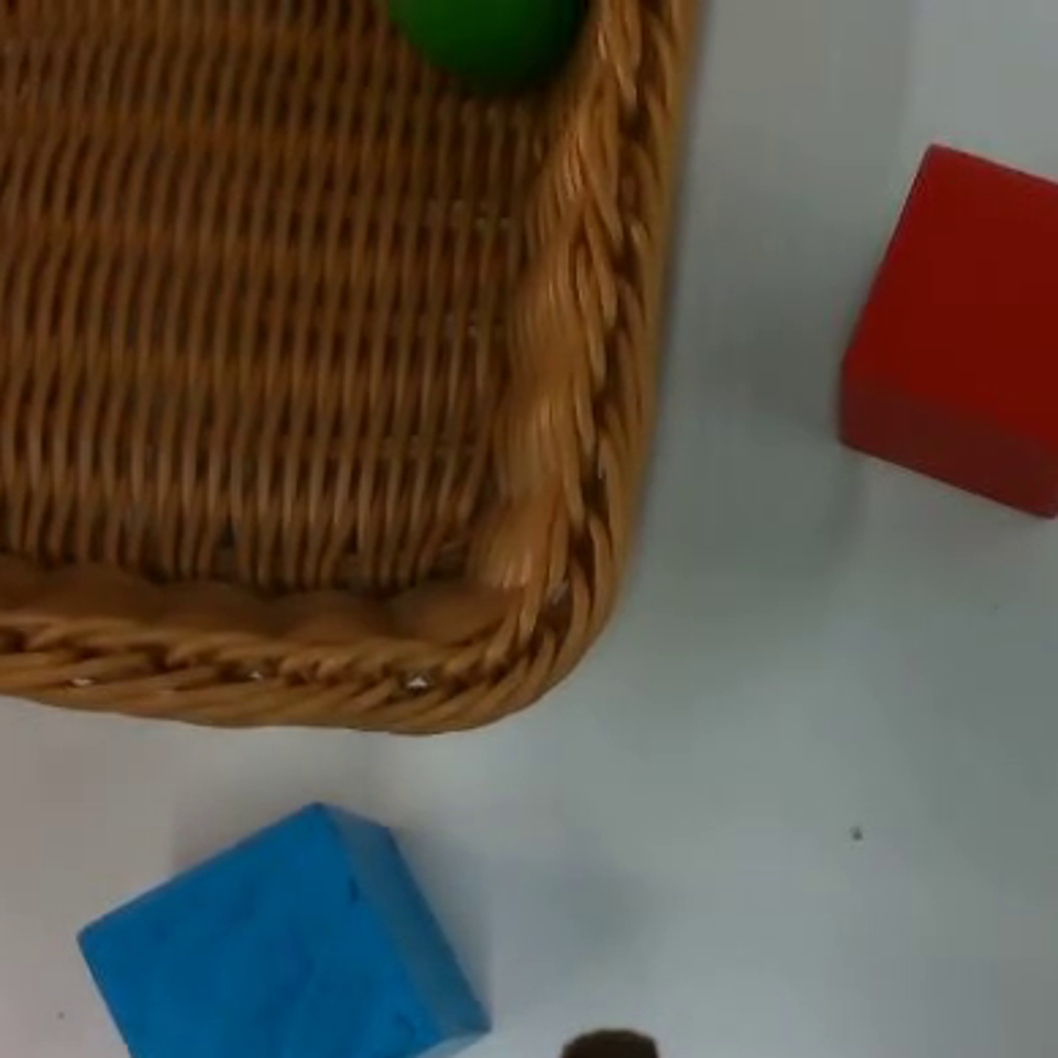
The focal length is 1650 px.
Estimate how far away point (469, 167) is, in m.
0.356
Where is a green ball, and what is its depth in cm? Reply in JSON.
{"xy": [499, 42], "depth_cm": 33.3}
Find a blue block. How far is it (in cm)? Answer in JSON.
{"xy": [286, 977], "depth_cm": 29.3}
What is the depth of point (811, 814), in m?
0.342
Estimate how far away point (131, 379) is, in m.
0.349
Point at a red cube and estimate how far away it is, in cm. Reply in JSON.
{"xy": [1013, 286], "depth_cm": 31.0}
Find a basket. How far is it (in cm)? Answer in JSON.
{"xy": [262, 365], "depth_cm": 35.0}
